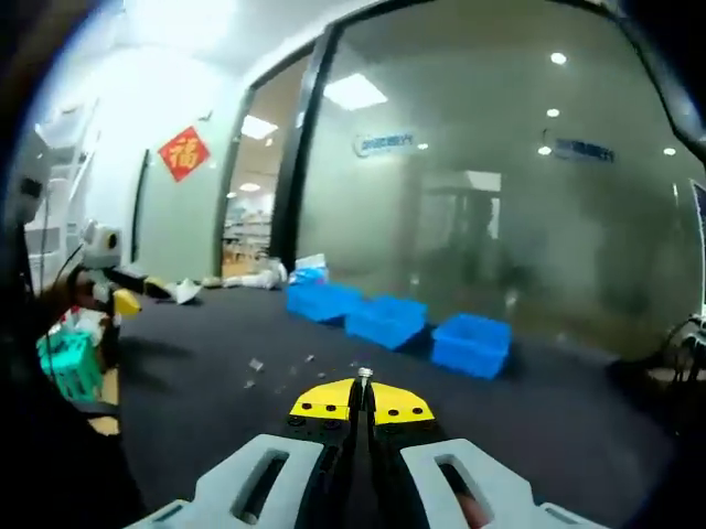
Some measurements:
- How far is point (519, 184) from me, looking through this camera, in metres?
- Approximately 0.488m
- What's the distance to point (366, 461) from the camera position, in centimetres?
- Approximately 15.2cm
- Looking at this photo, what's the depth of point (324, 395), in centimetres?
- Approximately 8.9cm
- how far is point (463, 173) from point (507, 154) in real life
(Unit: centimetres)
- Approximately 14.6cm
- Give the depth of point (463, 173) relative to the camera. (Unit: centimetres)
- Approximately 57.7cm
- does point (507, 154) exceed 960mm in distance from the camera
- Nope
